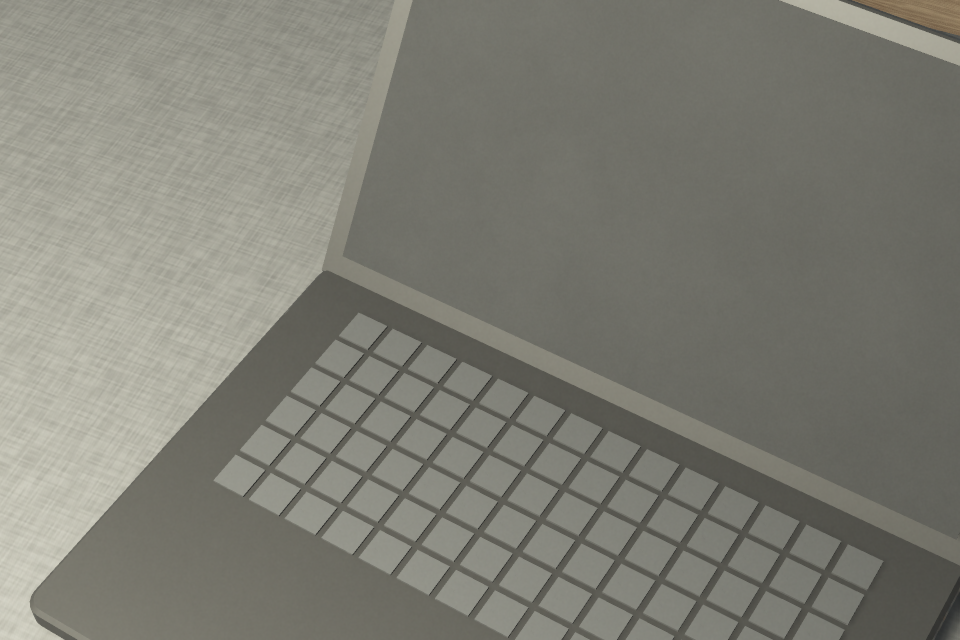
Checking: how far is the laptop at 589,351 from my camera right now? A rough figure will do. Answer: From the lens, the laptop at 589,351 is about 81 cm away.
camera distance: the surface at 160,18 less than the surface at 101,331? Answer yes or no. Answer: No
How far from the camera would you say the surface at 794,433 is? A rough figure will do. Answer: The surface at 794,433 lies at roughly 77 cm from the camera.
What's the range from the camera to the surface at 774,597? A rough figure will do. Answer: The range from the camera to the surface at 774,597 is 74 cm.
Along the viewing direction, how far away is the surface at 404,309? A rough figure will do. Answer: From the viewpoint of this photo, the surface at 404,309 is 85 cm away.
